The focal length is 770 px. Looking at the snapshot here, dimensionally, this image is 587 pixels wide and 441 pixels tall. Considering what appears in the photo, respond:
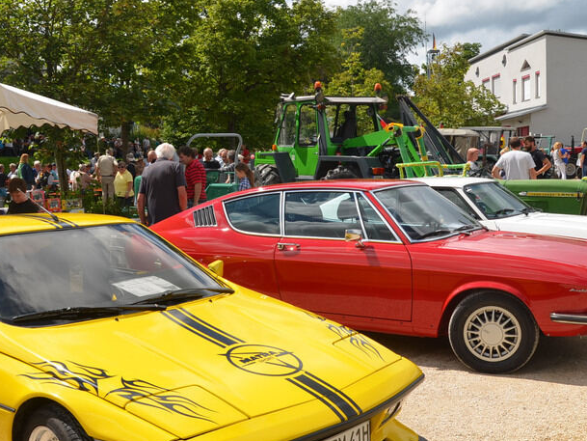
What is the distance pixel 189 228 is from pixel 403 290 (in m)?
2.32

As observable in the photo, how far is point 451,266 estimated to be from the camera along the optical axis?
6.19 metres

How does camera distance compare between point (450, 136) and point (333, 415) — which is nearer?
point (333, 415)

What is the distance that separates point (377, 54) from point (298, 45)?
33264 mm

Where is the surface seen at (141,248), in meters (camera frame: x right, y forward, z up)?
(-0.92, 4.65, -0.17)

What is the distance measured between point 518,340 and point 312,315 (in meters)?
2.18

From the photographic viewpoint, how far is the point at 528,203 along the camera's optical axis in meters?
11.5

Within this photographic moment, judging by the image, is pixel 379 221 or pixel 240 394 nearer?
pixel 240 394

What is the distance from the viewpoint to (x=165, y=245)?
4.86 metres

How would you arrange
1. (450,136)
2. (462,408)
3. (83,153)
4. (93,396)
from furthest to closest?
(450,136) > (83,153) > (462,408) > (93,396)

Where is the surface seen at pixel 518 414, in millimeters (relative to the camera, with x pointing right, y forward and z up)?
(1450, 5101, -1256)

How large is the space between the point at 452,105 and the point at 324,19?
9938mm

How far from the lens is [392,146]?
15388mm

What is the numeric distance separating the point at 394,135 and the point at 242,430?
12.4m

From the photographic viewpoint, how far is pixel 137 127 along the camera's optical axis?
43.5 meters

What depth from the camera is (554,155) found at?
24.8 meters

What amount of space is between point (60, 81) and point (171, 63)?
8.52m

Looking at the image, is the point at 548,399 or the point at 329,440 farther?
the point at 548,399

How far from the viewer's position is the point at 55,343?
139 inches

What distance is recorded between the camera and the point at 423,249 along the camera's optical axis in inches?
250

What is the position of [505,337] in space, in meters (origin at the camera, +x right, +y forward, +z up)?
(1.62, 6.04, -0.89)

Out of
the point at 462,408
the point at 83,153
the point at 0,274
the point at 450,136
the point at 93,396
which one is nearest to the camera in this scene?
the point at 93,396

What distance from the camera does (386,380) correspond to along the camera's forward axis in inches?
148
